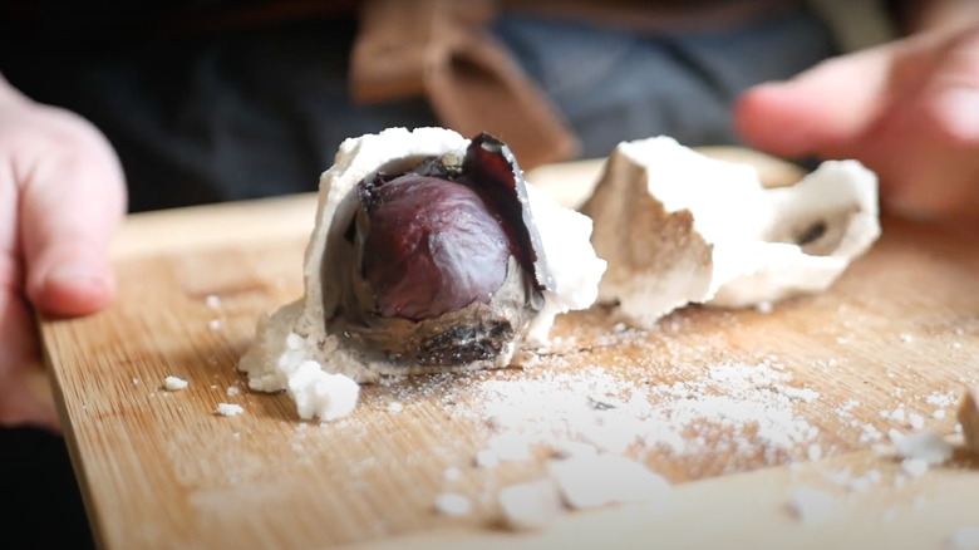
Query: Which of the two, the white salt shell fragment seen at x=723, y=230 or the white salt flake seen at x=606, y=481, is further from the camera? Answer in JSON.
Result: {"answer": "white salt shell fragment"}
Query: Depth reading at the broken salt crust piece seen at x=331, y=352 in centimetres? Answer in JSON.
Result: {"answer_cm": 73.3}
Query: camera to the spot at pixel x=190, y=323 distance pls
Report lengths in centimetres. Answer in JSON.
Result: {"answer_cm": 82.6}
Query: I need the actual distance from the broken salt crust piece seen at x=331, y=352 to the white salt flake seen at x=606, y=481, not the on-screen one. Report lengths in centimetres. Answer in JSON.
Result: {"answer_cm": 15.5}
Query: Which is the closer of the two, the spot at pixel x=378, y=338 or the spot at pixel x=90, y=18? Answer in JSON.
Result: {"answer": "spot at pixel x=378, y=338"}
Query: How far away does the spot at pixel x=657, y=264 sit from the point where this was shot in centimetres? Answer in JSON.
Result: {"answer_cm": 79.1}
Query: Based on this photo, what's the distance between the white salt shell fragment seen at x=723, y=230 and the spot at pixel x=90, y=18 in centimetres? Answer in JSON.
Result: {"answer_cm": 48.1}
